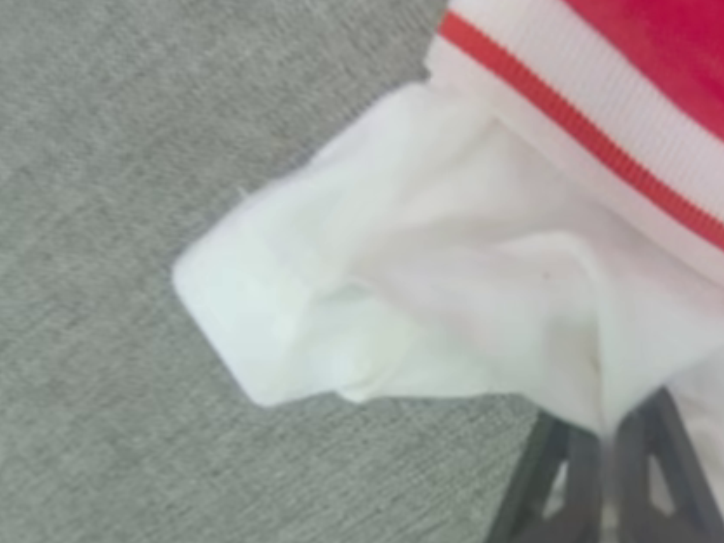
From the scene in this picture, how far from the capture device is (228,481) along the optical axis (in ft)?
0.50

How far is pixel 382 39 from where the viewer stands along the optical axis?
0.14 meters

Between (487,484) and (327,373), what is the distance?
3.1cm

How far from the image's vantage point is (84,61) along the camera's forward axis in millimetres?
157

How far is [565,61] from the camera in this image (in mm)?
116

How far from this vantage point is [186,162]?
0.15 m

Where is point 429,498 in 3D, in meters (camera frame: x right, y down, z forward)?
(0.010, 0.037, 0.141)

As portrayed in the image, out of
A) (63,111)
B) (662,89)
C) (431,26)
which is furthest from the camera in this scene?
(63,111)

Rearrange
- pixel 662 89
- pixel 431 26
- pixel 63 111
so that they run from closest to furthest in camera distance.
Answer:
1. pixel 662 89
2. pixel 431 26
3. pixel 63 111

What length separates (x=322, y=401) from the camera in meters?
0.14

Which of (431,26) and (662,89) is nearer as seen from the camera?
(662,89)

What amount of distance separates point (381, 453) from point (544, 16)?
0.07 m

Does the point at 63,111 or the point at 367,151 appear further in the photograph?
the point at 63,111

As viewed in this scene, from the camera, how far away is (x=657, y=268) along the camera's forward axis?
0.11m

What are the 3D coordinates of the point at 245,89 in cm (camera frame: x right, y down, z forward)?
(-1.7, -2.8, 14.7)

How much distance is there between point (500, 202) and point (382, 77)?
0.03 metres

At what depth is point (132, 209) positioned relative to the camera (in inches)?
6.11

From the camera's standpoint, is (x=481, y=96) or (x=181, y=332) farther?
(x=181, y=332)

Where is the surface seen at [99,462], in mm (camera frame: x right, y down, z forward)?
(-42, 32, 160)

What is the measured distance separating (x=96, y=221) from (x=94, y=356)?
0.073ft

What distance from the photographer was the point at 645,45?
11.1 centimetres

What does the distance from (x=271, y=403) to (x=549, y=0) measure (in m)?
0.07

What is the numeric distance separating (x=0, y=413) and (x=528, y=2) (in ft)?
0.37
